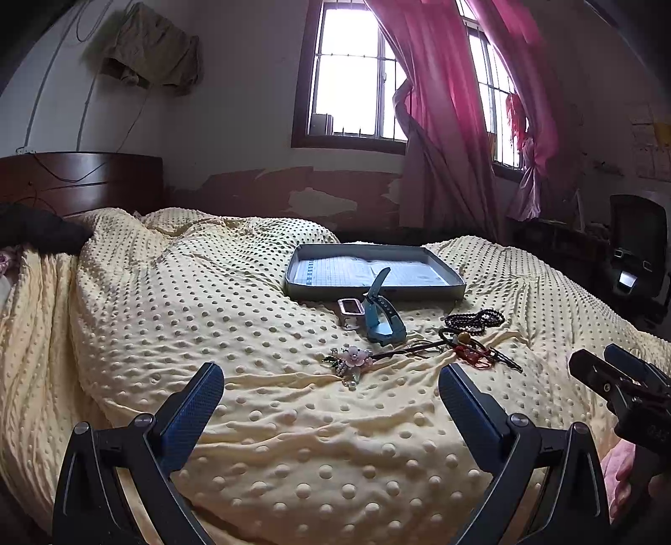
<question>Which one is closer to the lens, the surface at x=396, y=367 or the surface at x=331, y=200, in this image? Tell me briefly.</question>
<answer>The surface at x=396, y=367, I think.</answer>
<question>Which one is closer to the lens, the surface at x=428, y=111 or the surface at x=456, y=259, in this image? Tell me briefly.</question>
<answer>The surface at x=456, y=259, I think.</answer>
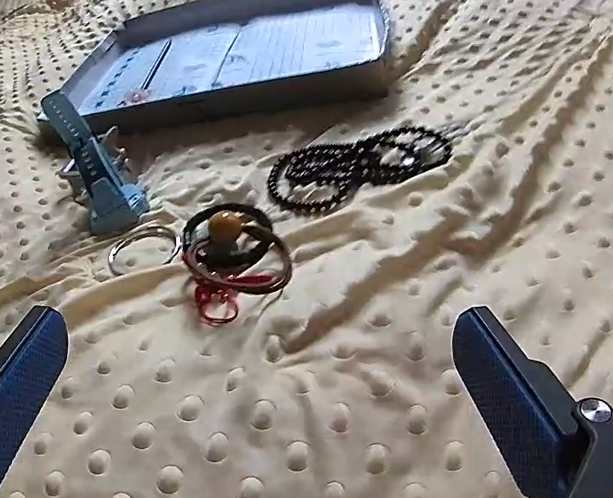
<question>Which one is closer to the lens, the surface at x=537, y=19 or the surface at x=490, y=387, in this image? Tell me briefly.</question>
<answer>The surface at x=490, y=387, I think.</answer>
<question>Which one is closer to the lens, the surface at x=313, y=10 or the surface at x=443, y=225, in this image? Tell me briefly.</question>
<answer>The surface at x=443, y=225, I think.</answer>
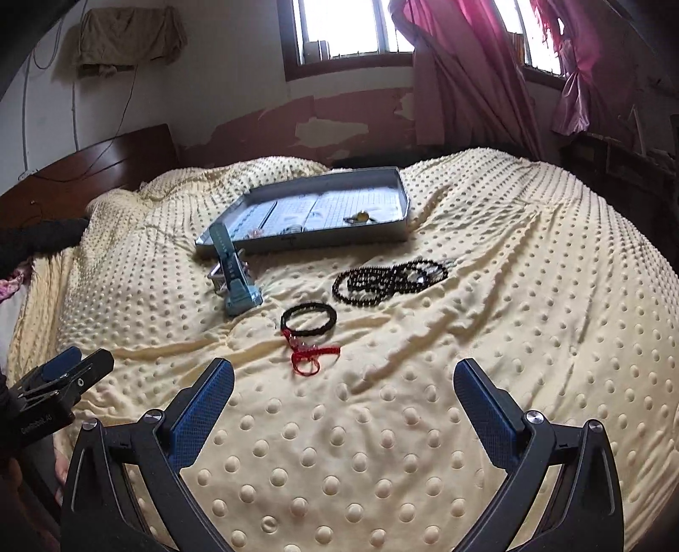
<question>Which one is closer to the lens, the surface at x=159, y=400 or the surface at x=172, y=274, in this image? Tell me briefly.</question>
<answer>The surface at x=159, y=400, I think.</answer>
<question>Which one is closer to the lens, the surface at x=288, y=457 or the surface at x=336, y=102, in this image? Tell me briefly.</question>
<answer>The surface at x=288, y=457, I think.</answer>
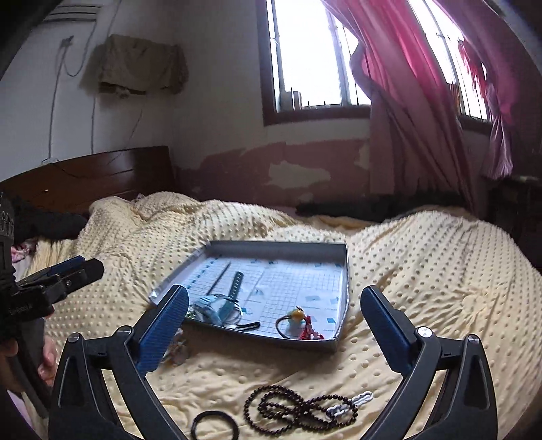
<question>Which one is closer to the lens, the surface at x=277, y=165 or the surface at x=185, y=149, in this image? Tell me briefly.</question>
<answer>The surface at x=277, y=165, I think.</answer>
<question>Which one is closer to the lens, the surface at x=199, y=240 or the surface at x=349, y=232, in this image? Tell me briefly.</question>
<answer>The surface at x=199, y=240, I think.</answer>
